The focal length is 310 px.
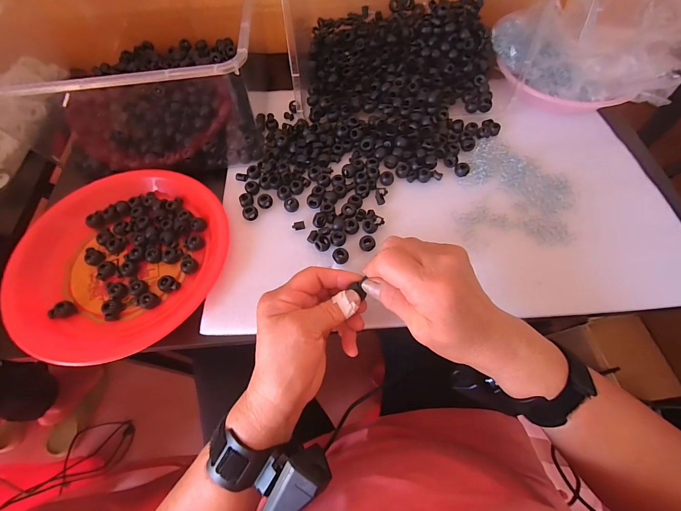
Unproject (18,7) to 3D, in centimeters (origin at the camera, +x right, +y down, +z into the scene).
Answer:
(-45.0, -34.6, 44.0)

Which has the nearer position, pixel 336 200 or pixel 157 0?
pixel 336 200

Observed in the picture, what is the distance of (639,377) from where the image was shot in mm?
589

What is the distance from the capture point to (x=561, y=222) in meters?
0.353

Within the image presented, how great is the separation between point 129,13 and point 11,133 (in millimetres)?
240

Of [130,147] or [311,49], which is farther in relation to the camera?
[311,49]

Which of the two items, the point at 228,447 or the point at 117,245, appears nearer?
the point at 228,447

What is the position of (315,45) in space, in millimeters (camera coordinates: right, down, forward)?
(-37, -309, 463)

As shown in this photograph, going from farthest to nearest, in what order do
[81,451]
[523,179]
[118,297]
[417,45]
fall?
[81,451] → [417,45] → [523,179] → [118,297]

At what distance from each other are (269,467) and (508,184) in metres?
0.389

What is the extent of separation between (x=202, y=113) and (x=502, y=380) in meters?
0.456

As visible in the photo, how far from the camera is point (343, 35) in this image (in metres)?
0.458

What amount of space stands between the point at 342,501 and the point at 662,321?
2.134ft

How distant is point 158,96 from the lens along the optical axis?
16.47 inches

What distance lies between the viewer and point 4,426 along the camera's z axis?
88.9 centimetres

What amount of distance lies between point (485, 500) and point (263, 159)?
1.367ft

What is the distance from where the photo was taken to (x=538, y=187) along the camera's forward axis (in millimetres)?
379

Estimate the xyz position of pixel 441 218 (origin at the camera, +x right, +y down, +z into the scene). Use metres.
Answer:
(0.116, -0.042, 0.364)

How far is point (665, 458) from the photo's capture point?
9.20 inches

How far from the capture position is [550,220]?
35.7 centimetres

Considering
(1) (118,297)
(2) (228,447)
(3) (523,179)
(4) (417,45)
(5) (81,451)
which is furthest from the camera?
(5) (81,451)

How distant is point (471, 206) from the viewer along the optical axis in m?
0.373

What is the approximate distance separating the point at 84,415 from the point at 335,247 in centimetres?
105.1
